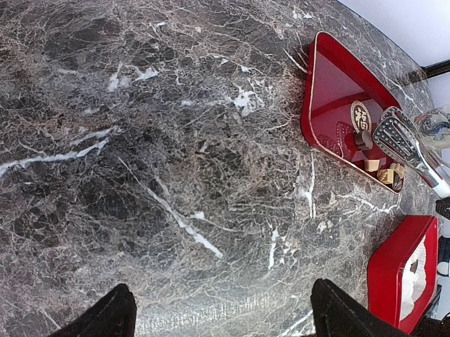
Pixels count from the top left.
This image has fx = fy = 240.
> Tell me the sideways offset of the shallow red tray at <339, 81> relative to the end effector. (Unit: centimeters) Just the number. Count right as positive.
16.0
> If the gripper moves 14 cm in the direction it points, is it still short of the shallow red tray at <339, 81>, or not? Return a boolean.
True
